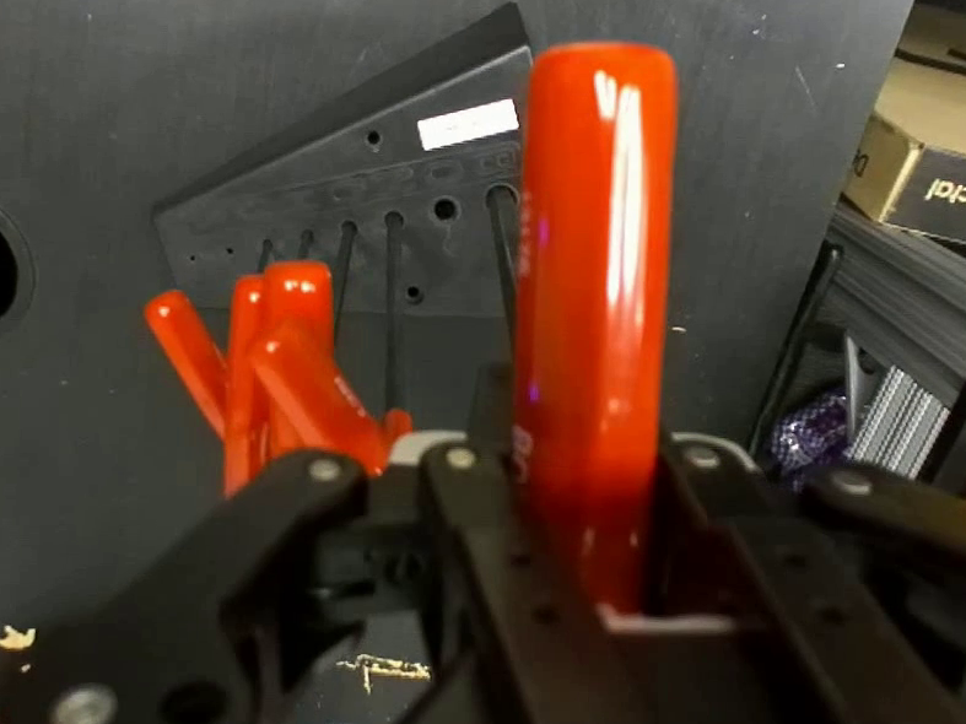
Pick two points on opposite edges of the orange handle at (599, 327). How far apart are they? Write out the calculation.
Actual size: about 2.1 cm
Edges: (514, 323), (664, 331)
Size in pixels = sqrt((664 - 514)^2 + (331 - 323)^2) = 150 px
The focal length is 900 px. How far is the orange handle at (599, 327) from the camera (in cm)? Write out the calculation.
Depth = focal length * actual size / size in pixels = 900 * 2.1 / 150 = 12.6 cm
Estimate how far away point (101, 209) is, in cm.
44.4
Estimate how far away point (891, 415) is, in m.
0.445
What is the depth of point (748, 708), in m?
0.085
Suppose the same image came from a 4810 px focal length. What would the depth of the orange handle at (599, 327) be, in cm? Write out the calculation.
Depth = focal length * actual size / size in pixels = 4810 * 2.1 / 150 = 67.3 cm
